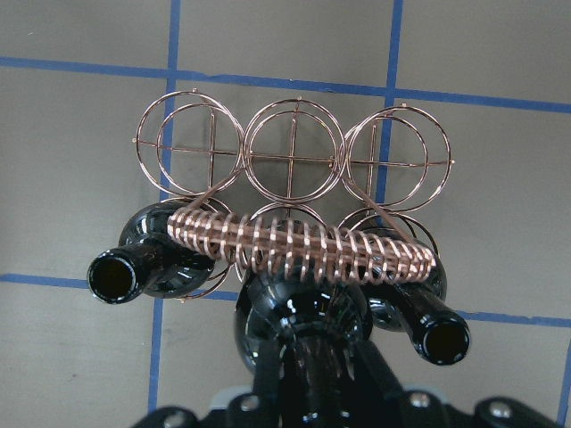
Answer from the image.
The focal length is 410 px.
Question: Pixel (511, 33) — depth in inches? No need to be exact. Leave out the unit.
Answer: 17

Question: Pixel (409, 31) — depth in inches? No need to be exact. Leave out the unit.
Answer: 17

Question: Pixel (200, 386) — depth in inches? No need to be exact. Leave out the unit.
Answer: 19

